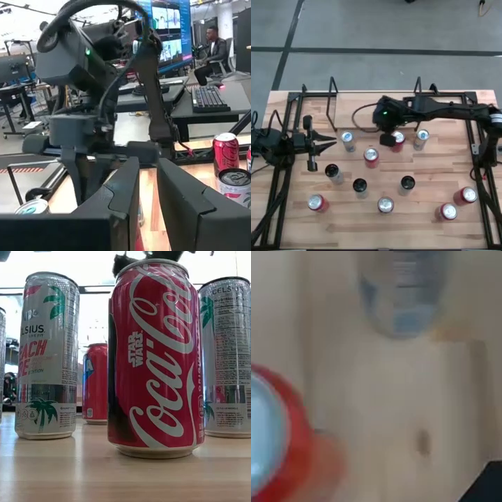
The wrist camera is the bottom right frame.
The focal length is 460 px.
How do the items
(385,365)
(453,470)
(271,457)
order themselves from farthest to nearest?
(385,365), (453,470), (271,457)

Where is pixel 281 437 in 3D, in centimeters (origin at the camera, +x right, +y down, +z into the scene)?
(-3.3, 2.3, 17.8)

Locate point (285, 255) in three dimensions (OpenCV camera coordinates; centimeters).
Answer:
(-5.8, -8.1, 33.7)

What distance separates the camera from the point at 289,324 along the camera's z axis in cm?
32.3

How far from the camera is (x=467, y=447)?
29.1 cm

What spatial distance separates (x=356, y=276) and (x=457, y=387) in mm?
103

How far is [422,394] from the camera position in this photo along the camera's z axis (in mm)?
303

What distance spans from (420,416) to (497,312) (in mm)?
91

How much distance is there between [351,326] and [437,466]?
10.9 cm

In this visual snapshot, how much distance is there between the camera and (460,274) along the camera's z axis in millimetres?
326

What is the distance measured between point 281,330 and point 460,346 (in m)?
0.117

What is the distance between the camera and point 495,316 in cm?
31.5

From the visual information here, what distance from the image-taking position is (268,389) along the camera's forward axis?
18.3 centimetres

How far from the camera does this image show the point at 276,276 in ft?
1.093

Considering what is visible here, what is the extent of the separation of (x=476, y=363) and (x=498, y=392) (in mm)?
25

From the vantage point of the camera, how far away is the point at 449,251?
0.774 ft

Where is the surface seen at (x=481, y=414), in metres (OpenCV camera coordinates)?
(0.069, 0.024, 0.297)

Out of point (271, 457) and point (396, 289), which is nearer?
point (271, 457)

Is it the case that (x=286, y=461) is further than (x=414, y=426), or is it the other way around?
(x=414, y=426)

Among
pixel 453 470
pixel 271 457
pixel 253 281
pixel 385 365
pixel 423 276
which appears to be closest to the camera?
pixel 271 457

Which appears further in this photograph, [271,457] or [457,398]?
[457,398]

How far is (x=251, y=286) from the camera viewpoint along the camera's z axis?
0.332 metres

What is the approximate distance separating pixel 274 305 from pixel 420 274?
128 mm
